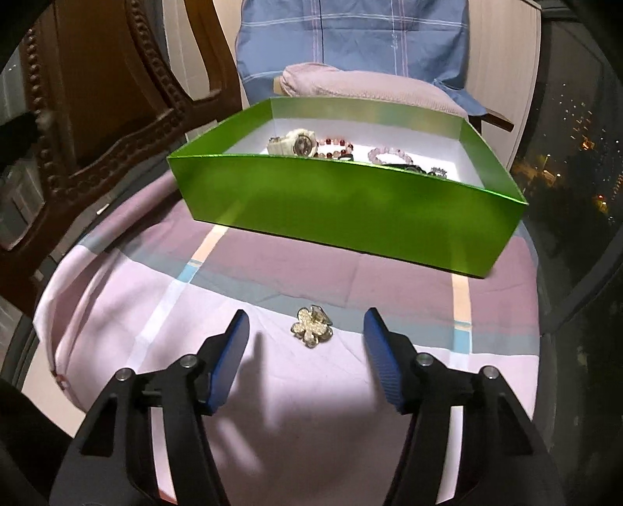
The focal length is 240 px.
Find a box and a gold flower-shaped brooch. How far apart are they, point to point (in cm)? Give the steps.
Box: pixel (350, 210), depth ≈ 15.4 cm
Gold flower-shaped brooch: pixel (311, 331), depth ≈ 13.0 cm
Difference in the image plane ≈ 7.6 cm
Depth difference = 15.4 − 13.0 = 2.4 cm
Distance = √(difference in the image plane² + depth difference²) = √(7.6² + 2.4²) = 8.0 cm
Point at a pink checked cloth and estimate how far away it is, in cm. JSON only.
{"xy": [272, 389], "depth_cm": 11.7}
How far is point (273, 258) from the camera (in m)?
0.18
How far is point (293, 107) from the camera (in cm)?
29.6
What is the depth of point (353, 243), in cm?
17.5
